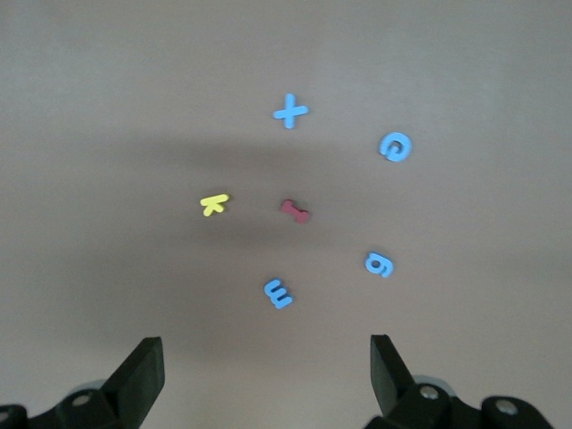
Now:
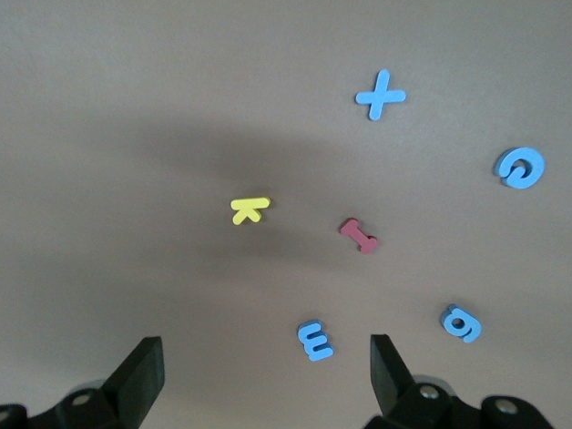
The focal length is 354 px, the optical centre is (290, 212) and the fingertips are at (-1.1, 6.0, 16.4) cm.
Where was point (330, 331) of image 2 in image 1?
[287, 285]
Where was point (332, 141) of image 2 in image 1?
[263, 147]
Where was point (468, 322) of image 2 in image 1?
[383, 262]
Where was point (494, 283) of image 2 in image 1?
[396, 231]
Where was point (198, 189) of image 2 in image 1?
[175, 194]
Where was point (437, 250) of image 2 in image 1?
[351, 213]
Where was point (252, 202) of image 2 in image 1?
[215, 198]
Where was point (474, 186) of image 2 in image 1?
[367, 163]
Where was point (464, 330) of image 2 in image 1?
[380, 268]
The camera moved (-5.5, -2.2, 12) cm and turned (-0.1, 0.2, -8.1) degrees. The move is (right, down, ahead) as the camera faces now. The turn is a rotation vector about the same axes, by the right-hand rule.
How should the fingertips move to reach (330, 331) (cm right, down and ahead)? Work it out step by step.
Match in image 1: (287, 285)
Lens distortion: small
Corrected for the turn = (287, 285) rotated by (0.1, -0.2, 8.1) degrees = (276, 283)
Shift in x = 276 - 330 = -54 px
Pixels from centre = 276 - 290 = -14 px
Depth = (focal length × move right - pixels from centre × move ahead) / shift = (354 × (-5.5) - (-14) × 12) / (-54) = (-1947 - (-168)) / (-54) = -1779 / (-54) = 32.9 cm
Right of the camera = (x - centre x) × depth / focal length = (330 - 290) × 32.9 / 354 = 3.7 cm
Down from the camera = (y - centre y) × depth / focal length = (331 - 212) × 32.9 / 354 = 11.1 cm
Offset = (right, down, depth) - fingertips = (3.7, 11.1, 32.9) - (-1.1, 6.0, 16.4) = (4.8, 5.1, 16.5) cm
Would the fingertips close on that exact spot? no
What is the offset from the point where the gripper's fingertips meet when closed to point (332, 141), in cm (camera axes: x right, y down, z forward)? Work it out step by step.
Match in image 1: (263, 147)
Lens distortion: small
Corrected for the turn = (263, 147) rotated by (0.1, -0.2, 8.1) degrees = (271, 143)
Shift in x = 271 - 332 = -61 px
Pixels from centre = 271 - 290 = -19 px
Depth = (focal length × move right - pixels from centre × move ahead) / shift = (354 × (-5.5) - (-19) × 12) / (-61) = (-1947 - (-228)) / (-61) = -1719 / (-61) = 28.2 cm
Right of the camera = (x - centre x) × depth / focal length = (332 - 290) × 28.2 / 354 = 3.3 cm
Down from the camera = (y - centre y) × depth / focal length = (141 - 212) × 28.2 / 354 = -5.7 cm
Offset = (right, down, depth) - fingertips = (3.3, -5.7, 28.2) - (-1.1, 6.0, 16.4) = (4.4, -11.7, 11.8) cm
Would the fingertips close on that exact spot? no
